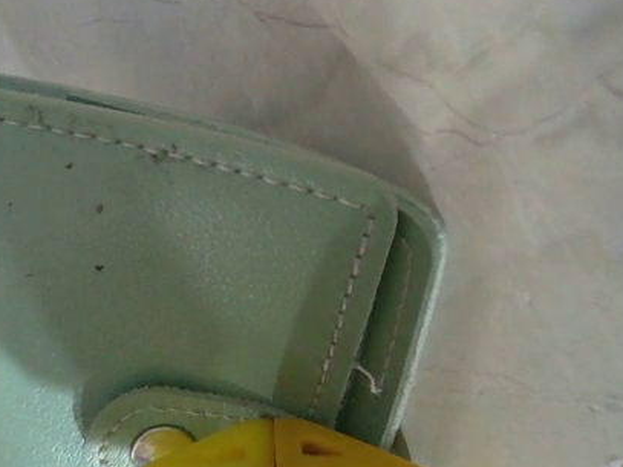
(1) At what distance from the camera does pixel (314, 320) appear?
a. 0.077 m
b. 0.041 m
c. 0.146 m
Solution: a. 0.077 m
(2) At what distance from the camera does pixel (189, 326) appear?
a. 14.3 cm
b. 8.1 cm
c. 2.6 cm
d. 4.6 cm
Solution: b. 8.1 cm
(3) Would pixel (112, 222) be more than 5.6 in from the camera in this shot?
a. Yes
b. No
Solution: b. No
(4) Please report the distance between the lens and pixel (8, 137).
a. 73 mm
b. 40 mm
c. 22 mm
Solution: a. 73 mm
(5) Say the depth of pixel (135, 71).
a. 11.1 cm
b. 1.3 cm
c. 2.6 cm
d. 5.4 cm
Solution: a. 11.1 cm
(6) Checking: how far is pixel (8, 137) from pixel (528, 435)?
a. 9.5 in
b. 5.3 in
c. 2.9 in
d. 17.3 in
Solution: c. 2.9 in
